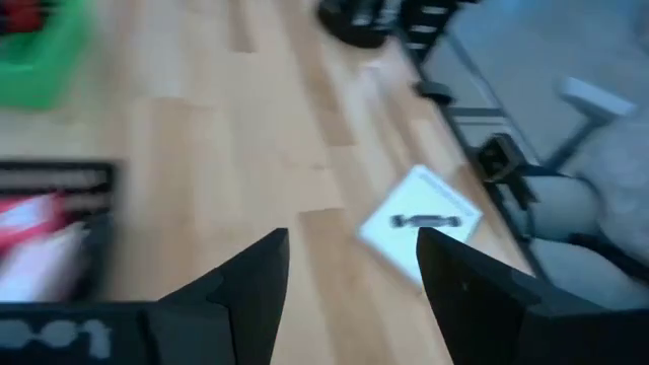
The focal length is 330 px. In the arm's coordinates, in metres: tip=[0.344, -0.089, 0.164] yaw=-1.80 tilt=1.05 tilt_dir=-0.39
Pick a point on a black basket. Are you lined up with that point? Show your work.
Black basket: pixel (88, 175)
Spot straight below the gripper: (276, 354)
Gap right in the image ≈ -0.162 m
Gap up in the image ≈ 0.108 m
Image right, in the arm's axes = (cos(yaw), sin(yaw)) = (cos(-1.80), sin(-1.80)) = (-0.227, -0.974)
Image up, in the arm's axes = (-sin(yaw), cos(yaw)) = (0.974, -0.227)
Move = gap right * image right + gap up * image up = -0.162 * (-0.227, -0.974) + 0.108 * (0.974, -0.227) = (0.142, 0.133) m
Goal = tip + move = (0.344, -0.089) + (0.142, 0.133) = (0.486, 0.044) m
Length of the move = sqrt(0.142^2 + 0.133^2) = 0.195 m
Lined up (within 0.02 m)? 0.195 >= 0.02, so no
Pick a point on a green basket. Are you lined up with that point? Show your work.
Green basket: pixel (39, 55)
Spot straight below the gripper: (276, 354)
Gap right in the image ≈ -0.216 m
Gap up in the image ≈ 0.183 m
Image right, in the arm's axes = (cos(yaw), sin(yaw)) = (cos(-1.80), sin(-1.80)) = (-0.227, -0.974)
Image up, in the arm's axes = (-sin(yaw), cos(yaw)) = (0.974, -0.227)
Move = gap right * image right + gap up * image up = -0.216 * (-0.227, -0.974) + 0.183 * (0.974, -0.227) = (0.227, 0.169) m
Goal = tip + move = (0.344, -0.089) + (0.227, 0.169) = (0.571, 0.080) m
Length of the move = sqrt(0.227^2 + 0.169^2) = 0.283 m
Lined up (within 0.02 m)? 0.283 >= 0.02, so no
